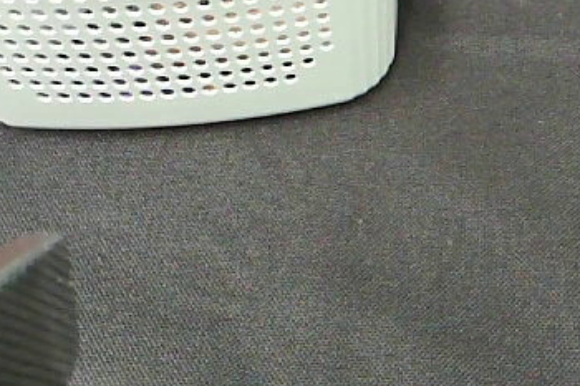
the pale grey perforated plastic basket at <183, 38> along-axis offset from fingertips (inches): 10
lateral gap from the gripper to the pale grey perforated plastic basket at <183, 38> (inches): 4 to the left
